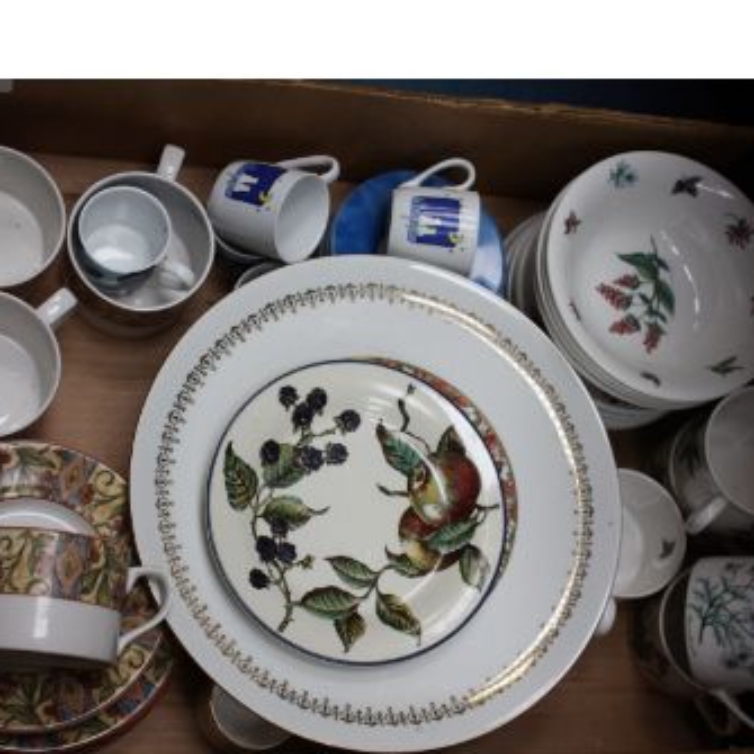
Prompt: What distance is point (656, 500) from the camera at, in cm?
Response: 119.4 centimetres

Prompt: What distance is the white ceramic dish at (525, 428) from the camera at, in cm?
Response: 109.7 centimetres

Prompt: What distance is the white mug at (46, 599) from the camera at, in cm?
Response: 98.6 centimetres

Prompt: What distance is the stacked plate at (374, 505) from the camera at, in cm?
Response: 108.0 centimetres

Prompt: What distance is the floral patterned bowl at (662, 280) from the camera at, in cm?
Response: 119.0 centimetres

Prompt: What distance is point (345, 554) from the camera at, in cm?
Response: 107.1 centimetres

